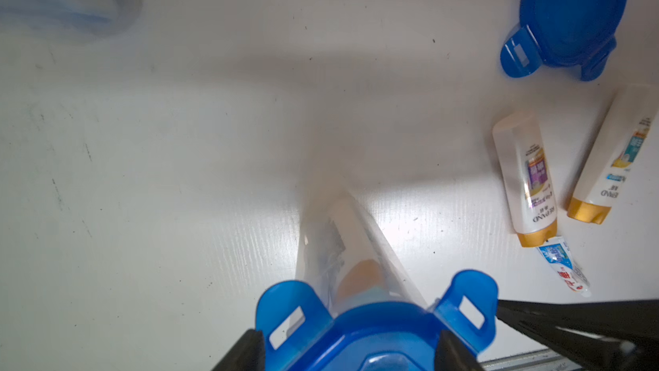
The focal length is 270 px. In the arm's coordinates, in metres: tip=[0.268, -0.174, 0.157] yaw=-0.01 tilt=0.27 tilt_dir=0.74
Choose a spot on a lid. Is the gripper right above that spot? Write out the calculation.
Lid: at (366, 360)
Where the gripper would land: (350, 343)
Gap right in the picture ≈ 0.005 m
Gap up in the picture ≈ -0.007 m
Picture right, in the arm's axes = (cos(yaw), sin(yaw)) = (cos(-0.01), sin(-0.01)) = (1.000, -0.010)
Picture up, in the arm's axes = (-sin(yaw), cos(yaw)) = (0.010, 1.000)
Move = gap right · picture right + gap up · picture up = 0.005 · (1.000, -0.010) + (-0.007) · (0.010, 1.000) = (0.005, -0.007) m
Goal = tip + move = (0.268, -0.174) + (0.005, -0.007) = (0.273, -0.181) m
Length of the move = √(0.005² + (-0.007)²) = 0.009 m
Lined up (within 0.02 m)? 0.009 < 0.02, so yes
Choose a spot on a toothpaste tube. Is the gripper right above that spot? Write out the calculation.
Toothpaste tube: at (564, 269)
Where the gripper would land: (350, 343)
Gap right in the picture ≈ 0.252 m
Gap up in the picture ≈ -0.075 m, ignoring height (the point only appears above the landing spot because of the viewpoint)
Picture right, in the arm's axes = (cos(yaw), sin(yaw)) = (cos(-0.01), sin(-0.01)) = (1.000, -0.010)
Picture up, in the arm's axes = (-sin(yaw), cos(yaw)) = (0.010, 1.000)
Move = gap right · picture right + gap up · picture up = 0.252 · (1.000, -0.010) + (-0.075) · (0.010, 1.000) = (0.251, -0.078) m
Goal = tip + move = (0.268, -0.174) + (0.251, -0.078) = (0.519, -0.252) m
Length of the move = √(0.251² + (-0.078)²) = 0.263 m
Lined up (within 0.02 m)? 0.263 ≥ 0.02, so no
